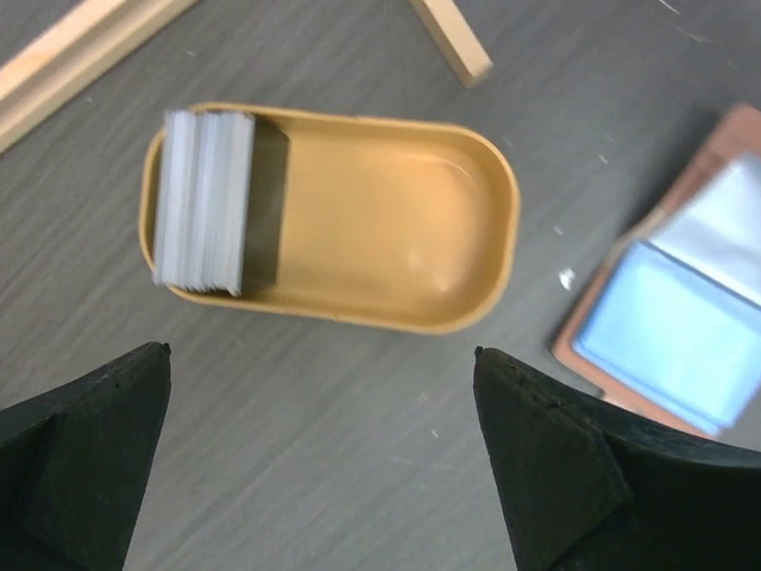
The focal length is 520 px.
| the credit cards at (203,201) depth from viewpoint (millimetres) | 252 |
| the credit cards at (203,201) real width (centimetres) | 4.5 |
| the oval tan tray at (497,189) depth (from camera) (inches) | 10.4 |
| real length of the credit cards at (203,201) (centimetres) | 8.7 |
